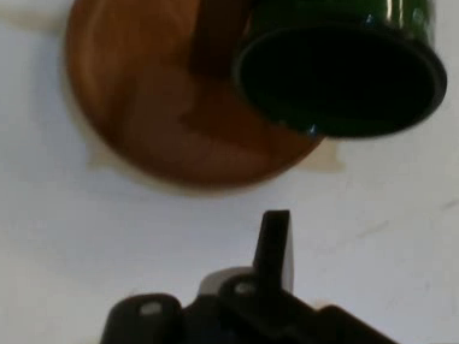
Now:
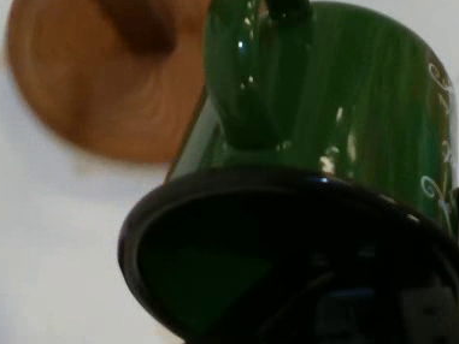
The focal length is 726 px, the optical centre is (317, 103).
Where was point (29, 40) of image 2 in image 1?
[91, 22]
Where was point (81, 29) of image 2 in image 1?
[142, 30]
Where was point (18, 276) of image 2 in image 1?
[4, 247]
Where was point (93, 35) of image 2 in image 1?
[152, 39]
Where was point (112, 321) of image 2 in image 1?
[86, 322]
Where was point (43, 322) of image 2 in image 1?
[15, 302]
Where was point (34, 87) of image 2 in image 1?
[82, 68]
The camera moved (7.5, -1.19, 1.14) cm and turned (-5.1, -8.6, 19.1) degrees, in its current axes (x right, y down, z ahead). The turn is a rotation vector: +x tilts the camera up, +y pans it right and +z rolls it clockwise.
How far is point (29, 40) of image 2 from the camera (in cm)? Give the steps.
In image 1: (91, 22)
Lens distortion: small
Corrected for the turn = (91, 22) rotated by (5.1, 8.6, -19.1) degrees = (179, 20)
Disparity in x = 179 − 29 = 150 px
Pixels from centre = 179 − 317 = -138 px
Depth = (focal length × move right − pixels from centre × move ahead) ÷ disparity = (726 × 7.5 − (-138) × 1.14) ÷ 150 = (5445 − (-157.32)) ÷ 150 = 5602.32 ÷ 150 = 37.3 cm
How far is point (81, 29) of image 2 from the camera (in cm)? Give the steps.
In image 1: (142, 30)
Lens distortion: small
Corrected for the turn = (142, 30) rotated by (5.1, 8.6, -19.1) degrees = (227, 11)
Disparity in x = 227 − 81 = 146 px
Pixels from centre = 227 − 317 = -90 px
Depth = (focal length × move right − pixels from centre × move ahead) ÷ disparity = (726 × 7.5 − (-90) × 1.14) ÷ 146 = (5445 − (-102.6)) ÷ 146 = 5547.6 ÷ 146 = 38.0 cm
